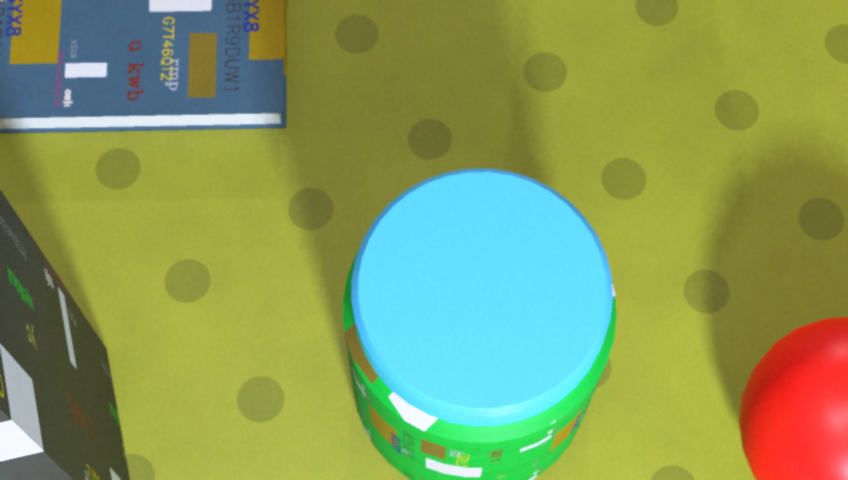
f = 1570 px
Query: Which is nearer in depth, the jar at [477, 326] or the spot at [723, 156]?
Result: the jar at [477, 326]
Query: Which is nearer in depth, the spot at [31, 284] or the spot at [262, 114]?
Result: the spot at [31, 284]
Query: For this image, determine the depth of the spot at [64, 46]. Report lengths in cm.
Result: around 57.9 centimetres
Query: camera to the spot at [17, 75] distance pls
Report lengths in cm.
Result: around 57.5 centimetres
Query: Please estimate how far the spot at [262, 114] lies from the jar at [477, 326]. Report lengths in cm.
Result: around 16.6 centimetres
Query: Can you estimate how far the spot at [547, 83] is from the spot at [64, 46] (cm)?
Result: around 17.9 centimetres
